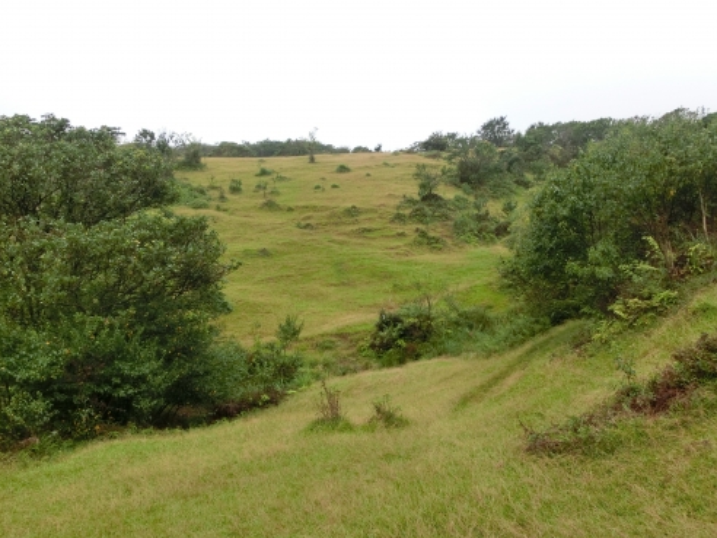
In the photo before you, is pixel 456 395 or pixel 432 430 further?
pixel 456 395

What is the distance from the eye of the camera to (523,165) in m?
72.1

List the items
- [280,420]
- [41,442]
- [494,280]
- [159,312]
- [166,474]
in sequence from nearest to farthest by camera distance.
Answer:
[166,474]
[41,442]
[280,420]
[159,312]
[494,280]

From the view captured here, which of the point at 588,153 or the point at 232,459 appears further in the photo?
the point at 588,153

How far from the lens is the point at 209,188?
63.8m

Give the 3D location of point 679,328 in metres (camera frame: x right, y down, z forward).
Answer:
(7.08, 1.33, 10.81)

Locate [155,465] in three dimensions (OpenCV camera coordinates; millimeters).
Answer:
(-4183, 4052, 9928)

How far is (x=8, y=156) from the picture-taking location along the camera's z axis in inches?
646

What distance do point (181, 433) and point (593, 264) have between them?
1338 centimetres

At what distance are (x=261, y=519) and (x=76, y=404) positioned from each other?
383 inches

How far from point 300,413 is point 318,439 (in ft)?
16.2

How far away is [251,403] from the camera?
18941mm

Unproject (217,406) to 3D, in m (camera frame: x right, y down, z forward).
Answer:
(-5.24, 5.11, 18.05)

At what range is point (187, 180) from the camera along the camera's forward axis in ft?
215

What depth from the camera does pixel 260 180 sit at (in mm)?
69602

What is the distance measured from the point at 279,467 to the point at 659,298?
1026 centimetres

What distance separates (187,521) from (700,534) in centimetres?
647

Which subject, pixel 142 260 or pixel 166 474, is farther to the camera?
pixel 142 260

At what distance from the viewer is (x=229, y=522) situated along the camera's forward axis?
6937 millimetres

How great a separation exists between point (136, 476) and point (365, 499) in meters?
5.06

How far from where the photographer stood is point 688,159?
14.5 m

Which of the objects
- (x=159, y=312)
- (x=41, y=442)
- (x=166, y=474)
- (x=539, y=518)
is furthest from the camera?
(x=159, y=312)

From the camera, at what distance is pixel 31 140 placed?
1820 centimetres
